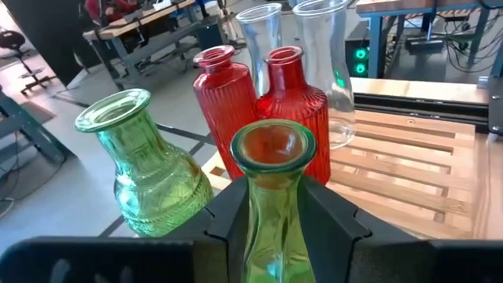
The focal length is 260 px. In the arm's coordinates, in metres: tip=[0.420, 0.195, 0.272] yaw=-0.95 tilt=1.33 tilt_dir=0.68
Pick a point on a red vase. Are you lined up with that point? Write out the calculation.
Red vase: at (294, 101)
Spot straight below the gripper: below the image
Error right in the image ≈ 0.019 m
Error up in the image ≈ 0.099 m
Image right, in the arm's axes = (cos(yaw), sin(yaw)) = (cos(-0.95), sin(-0.95)) = (0.582, -0.813)
Image up, in the arm's axes = (-sin(yaw), cos(yaw)) = (0.813, 0.582)
Move = error right × image right + error up × image up = 0.019 × (0.582, -0.813) + 0.099 × (0.813, 0.582) = (0.092, 0.042) m
Target = tip + move = (0.420, 0.195) + (0.092, 0.042) = (0.512, 0.237) m
Length of the move = √(0.092² + 0.042²) = 0.101 m
Lined up (within 0.02 m)? 0.101 ≥ 0.02, so no
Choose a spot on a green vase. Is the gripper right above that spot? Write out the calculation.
Green vase: at (163, 192)
Spot straight below the gripper: below the image
Error right in the image ≈ -0.080 m
Error up in the image ≈ 0.044 m
Image right, in the arm's axes = (cos(yaw), sin(yaw)) = (cos(-0.95), sin(-0.95)) = (0.582, -0.813)
Image up, in the arm's axes = (-sin(yaw), cos(yaw)) = (0.813, 0.582)
Move = error right × image right + error up × image up = -0.080 × (0.582, -0.813) + 0.044 × (0.813, 0.582) = (-0.011, 0.091) m
Target = tip + move = (0.420, 0.195) + (-0.011, 0.091) = (0.409, 0.286) m
Length of the move = √((-0.011)² + 0.091²) = 0.092 m
Lined up (within 0.02 m)? 0.092 ≥ 0.02, so no
